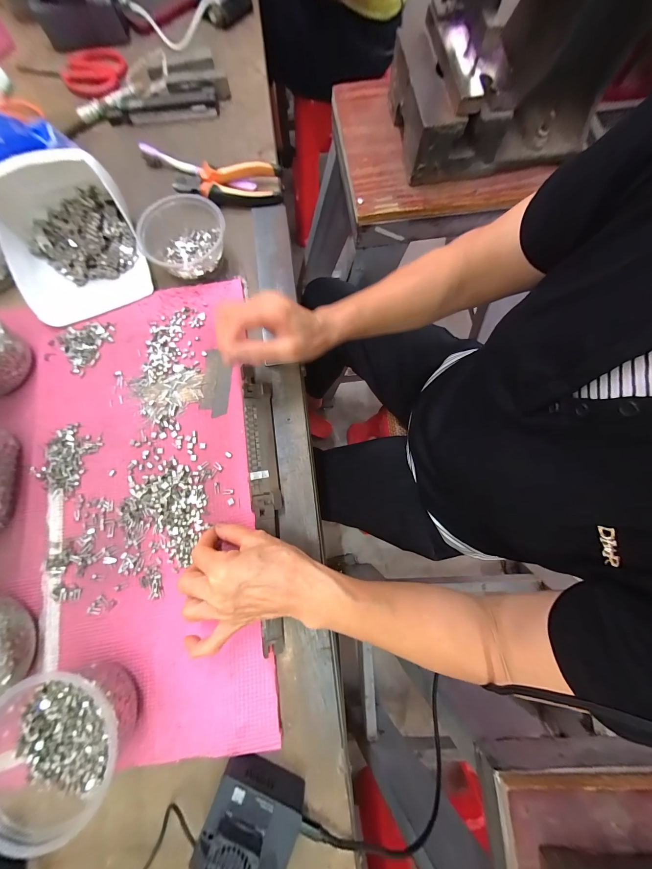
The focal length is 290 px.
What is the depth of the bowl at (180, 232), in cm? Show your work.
Opposite edges: (136, 233), (225, 233)
Actual size across the view ≈ 11.7 cm
Size in the image = 225 − 136 = 89 px
Distance from the camera = focal length × actual size / size in the image = 290 × 11.7 / 89 = 38.1 cm
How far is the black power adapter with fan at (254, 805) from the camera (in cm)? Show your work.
Opposite edges: (190, 868), (302, 779)
Actual size across the view ≈ 12.7 cm
Size in the image = √((302 − 190)² + (868 − 779)²) = 143 px
Distance from the camera = focal length × actual size / size in the image = 290 × 12.7 / 143 = 25.8 cm
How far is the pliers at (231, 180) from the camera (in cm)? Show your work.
Opposite edges: (173, 188), (281, 181)
Actual size across the view ≈ 15.6 cm
Size in the image = √((281 − 173)² + (188 − 181)²) = 108 px
Distance from the camera = focal length × actual size / size in the image = 290 × 15.6 / 108 = 41.9 cm
